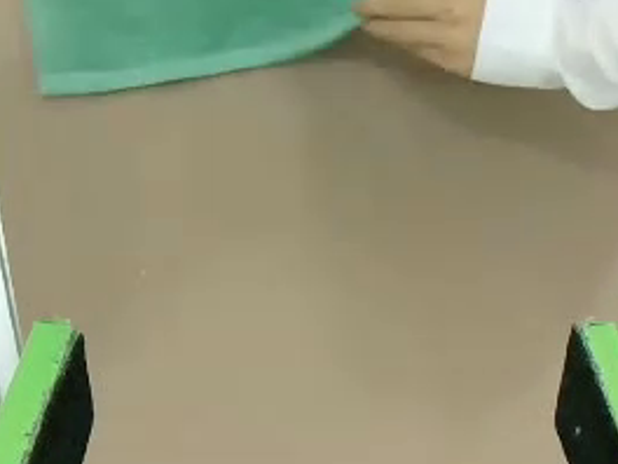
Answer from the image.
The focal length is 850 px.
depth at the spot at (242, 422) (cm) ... 65.8
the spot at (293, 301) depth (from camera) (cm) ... 68.7
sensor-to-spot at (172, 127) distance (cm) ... 68.8
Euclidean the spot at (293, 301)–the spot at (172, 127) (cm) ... 17.4
